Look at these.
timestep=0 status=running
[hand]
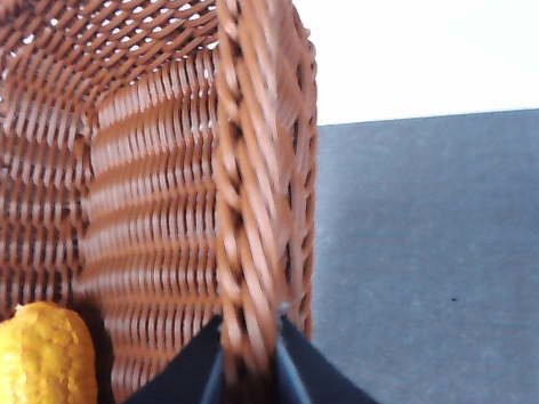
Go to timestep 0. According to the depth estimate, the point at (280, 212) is 11.5 centimeters from the camera.
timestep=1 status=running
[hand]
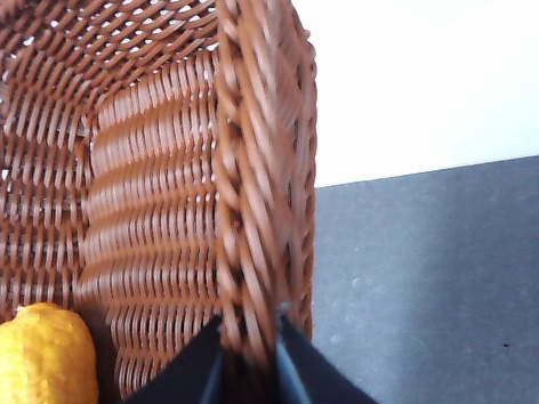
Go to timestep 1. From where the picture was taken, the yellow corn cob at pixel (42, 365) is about 18.7 centimeters away.
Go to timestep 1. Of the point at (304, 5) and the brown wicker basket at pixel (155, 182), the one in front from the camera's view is the brown wicker basket at pixel (155, 182).
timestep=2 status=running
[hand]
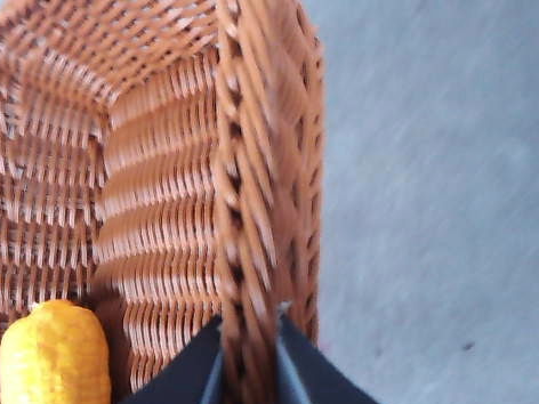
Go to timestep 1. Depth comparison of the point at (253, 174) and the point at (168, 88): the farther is the point at (168, 88).
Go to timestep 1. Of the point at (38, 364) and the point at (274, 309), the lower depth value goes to the point at (274, 309).
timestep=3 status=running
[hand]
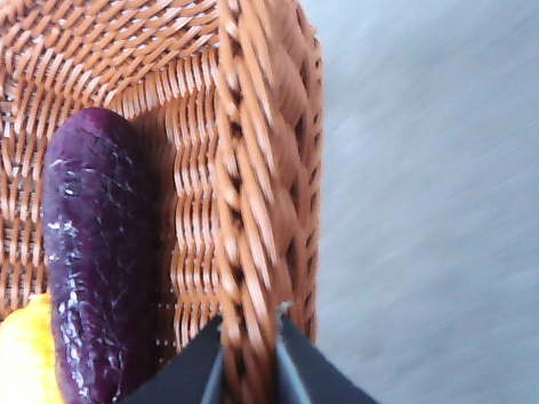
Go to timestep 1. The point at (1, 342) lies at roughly 19.2 centimeters from the camera.
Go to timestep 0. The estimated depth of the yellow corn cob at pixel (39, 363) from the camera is 19.1 centimeters.
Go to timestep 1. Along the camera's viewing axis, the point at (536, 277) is 57.8 centimeters out.
